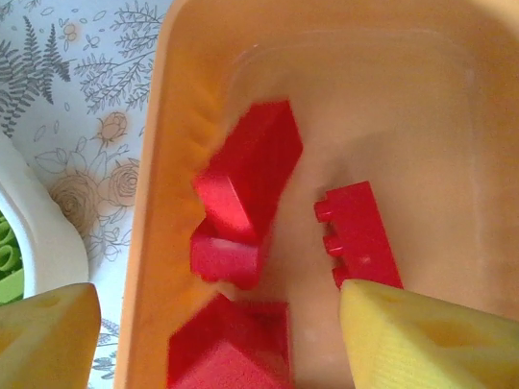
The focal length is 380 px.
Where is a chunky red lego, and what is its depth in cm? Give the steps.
Pixel: (357, 240)
Edges: (327, 251), (385, 233)
Apparent span = sqrt((385 - 327)**2 + (251 - 233)**2) = 61 px
Actual span ~ 2.5 cm
Depth = focal length * actual span / apparent span = 380 * 2.5 / 61 = 15.6 cm
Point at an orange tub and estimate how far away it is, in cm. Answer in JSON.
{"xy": [386, 33], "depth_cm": 20.0}
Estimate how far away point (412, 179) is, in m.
0.188
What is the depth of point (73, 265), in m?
0.199
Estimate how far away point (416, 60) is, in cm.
19.6
